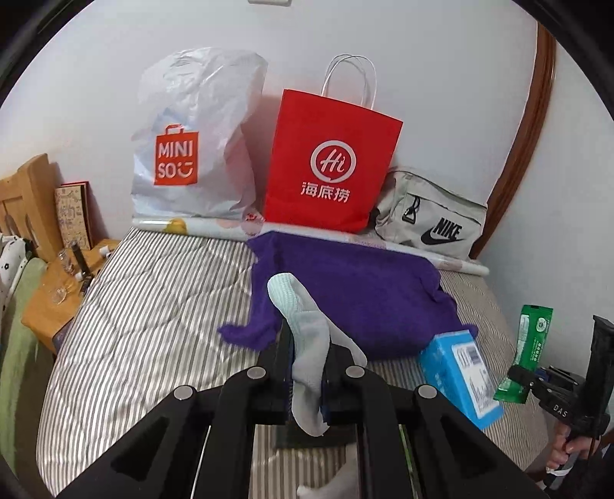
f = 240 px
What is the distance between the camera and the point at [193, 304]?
0.305 m.
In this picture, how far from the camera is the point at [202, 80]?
0.257 m.
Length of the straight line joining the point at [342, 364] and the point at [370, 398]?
0.023 m.
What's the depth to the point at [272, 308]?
0.284 m.
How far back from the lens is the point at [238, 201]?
0.418 m.
